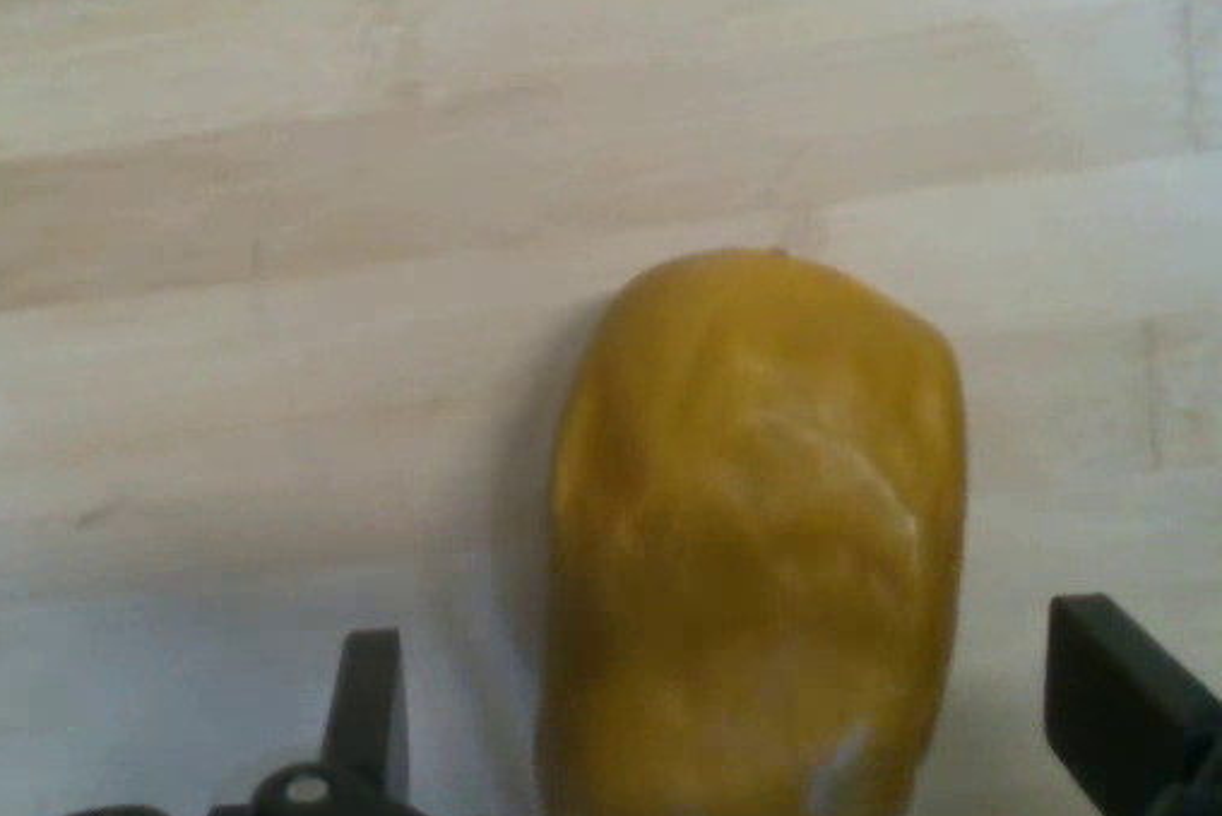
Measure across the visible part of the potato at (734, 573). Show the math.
True span ≈ 5.1 cm
Edges: (551, 563), (955, 586)
Apparent span = √((955 - 551)² + (586 - 563)²) = 405 px
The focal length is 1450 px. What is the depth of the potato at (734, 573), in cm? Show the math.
Depth = focal length × true span / apparent span = 1450 × 5.1 / 405 = 18.3 cm
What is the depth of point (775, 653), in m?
0.181
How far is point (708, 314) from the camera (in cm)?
18.9
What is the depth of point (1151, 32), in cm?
22.2
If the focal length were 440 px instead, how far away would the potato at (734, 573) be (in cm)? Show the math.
Depth = focal length × true span / apparent span = 440 × 5.1 / 405 = 5.5 cm
